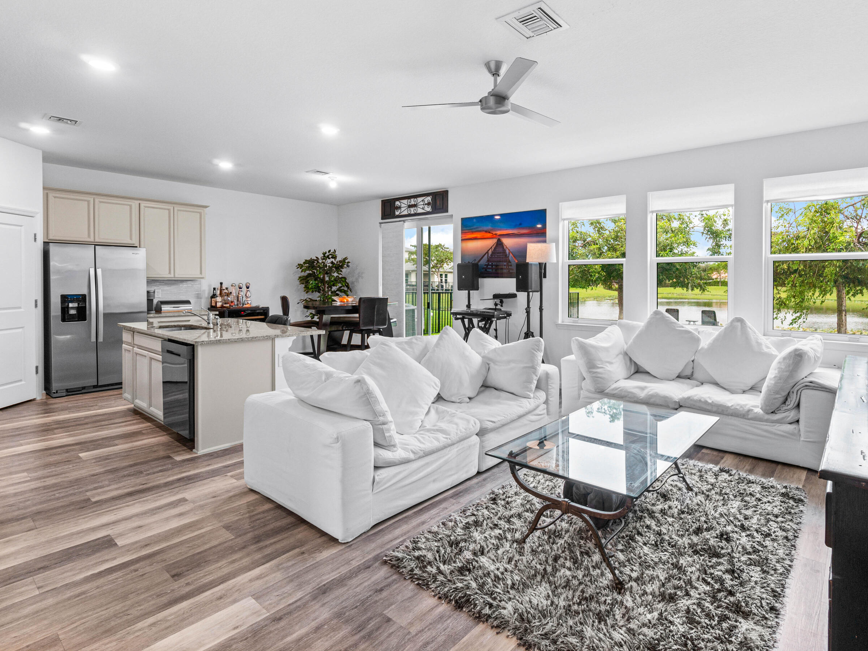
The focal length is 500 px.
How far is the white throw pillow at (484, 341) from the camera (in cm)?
384.0
